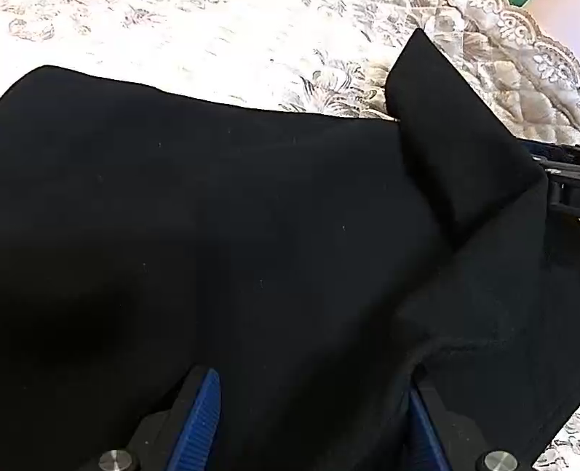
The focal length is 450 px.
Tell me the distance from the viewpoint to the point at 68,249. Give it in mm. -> Looks like 130 millimeters.
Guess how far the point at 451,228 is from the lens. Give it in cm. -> That's 18.8 centimeters.
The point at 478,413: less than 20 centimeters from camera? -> yes
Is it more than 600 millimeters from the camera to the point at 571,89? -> no
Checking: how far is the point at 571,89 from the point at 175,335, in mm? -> Looks like 338 millimeters.
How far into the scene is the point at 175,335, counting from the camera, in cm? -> It's 13.0 centimeters away.
